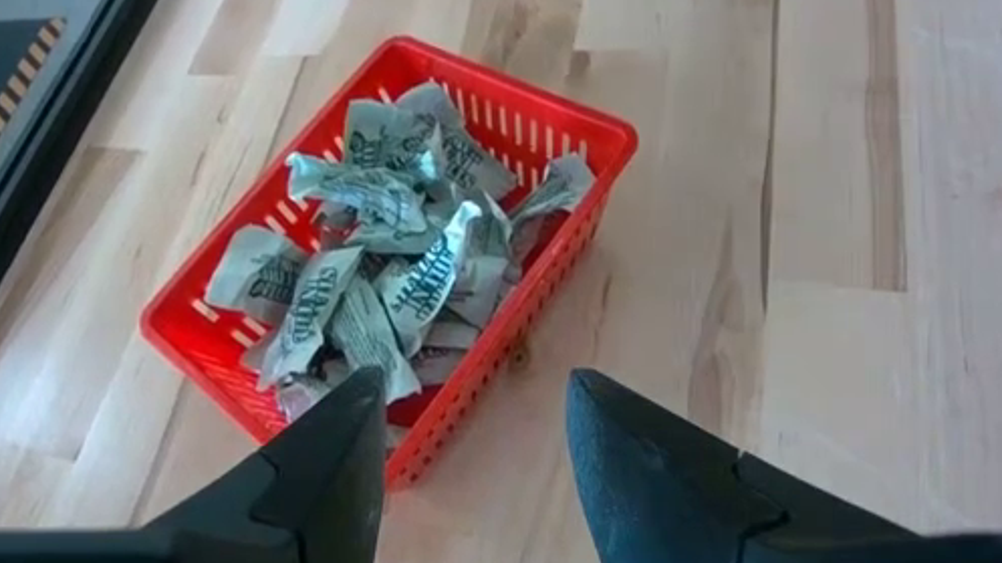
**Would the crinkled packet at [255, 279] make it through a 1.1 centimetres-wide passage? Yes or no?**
no

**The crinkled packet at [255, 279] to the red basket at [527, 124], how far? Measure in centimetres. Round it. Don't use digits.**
eleven centimetres

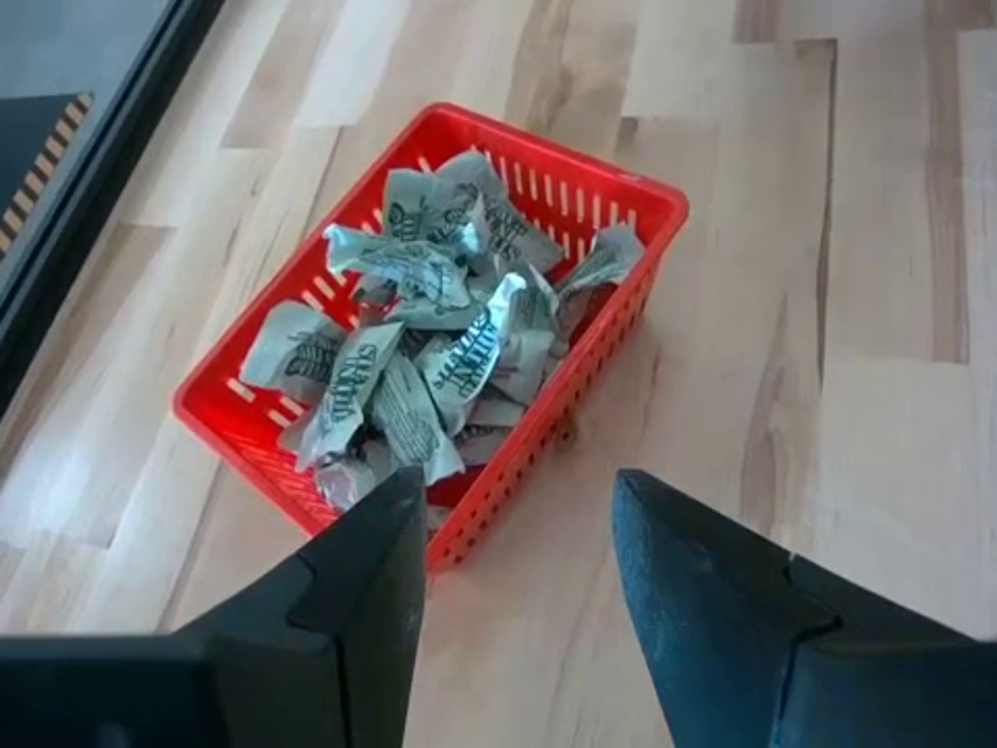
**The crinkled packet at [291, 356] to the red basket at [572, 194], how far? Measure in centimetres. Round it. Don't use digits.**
eleven centimetres

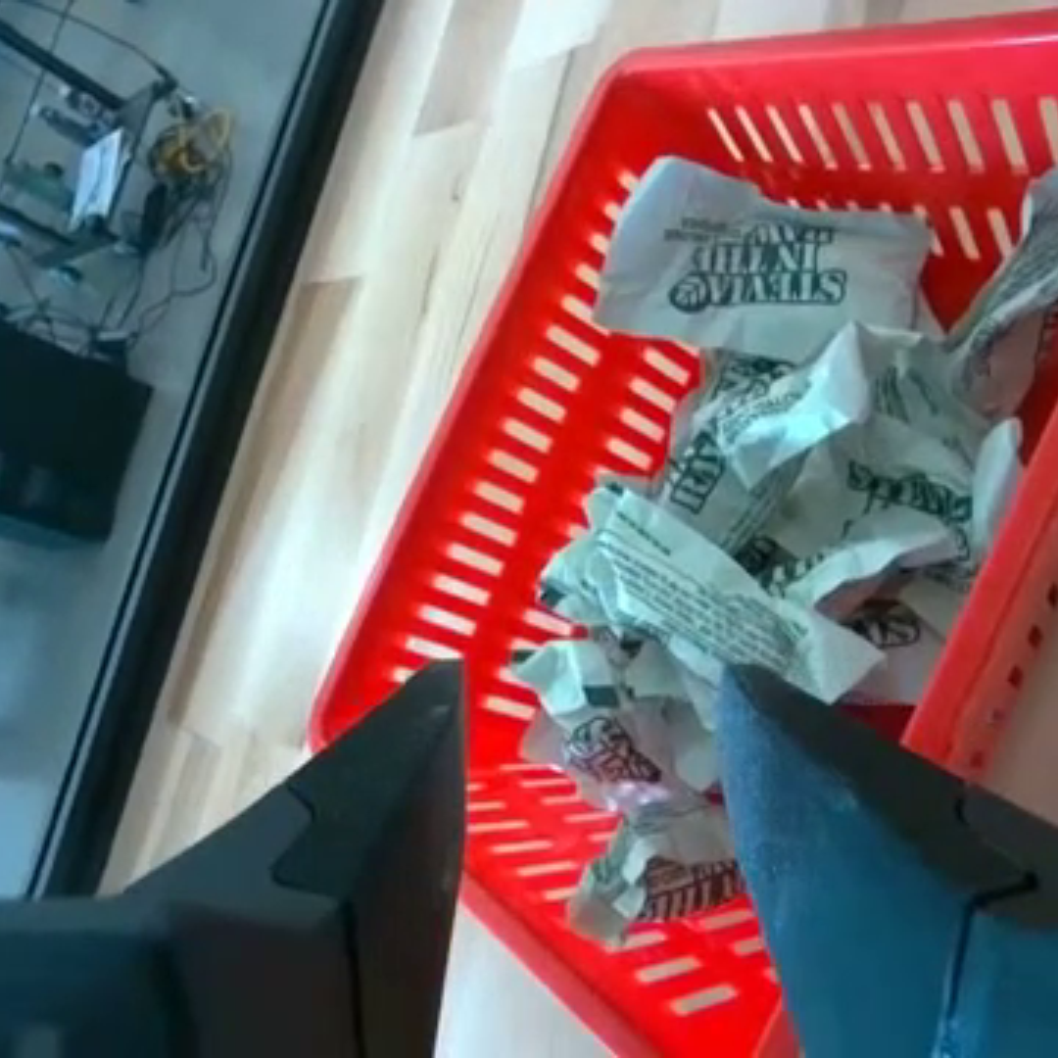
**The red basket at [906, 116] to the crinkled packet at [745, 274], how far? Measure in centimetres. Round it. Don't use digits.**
four centimetres

